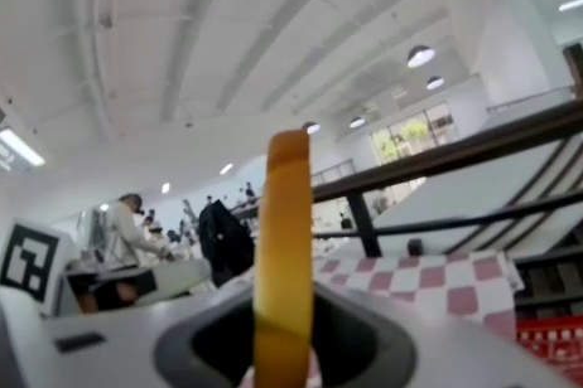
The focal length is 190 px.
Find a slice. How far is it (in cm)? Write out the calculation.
Location: (287, 263)
Endpoints: (255, 276), (312, 277)
Span in the image = √((312 - 255)² + (277 - 276)²) = 57 px
Physical span ≈ 2.3 cm
Depth = focal length · physical span / span in the image = 190 · 2.3 / 57 = 7.7 cm
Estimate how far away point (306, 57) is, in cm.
386.5
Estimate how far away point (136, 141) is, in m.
3.79
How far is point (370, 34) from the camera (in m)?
3.19
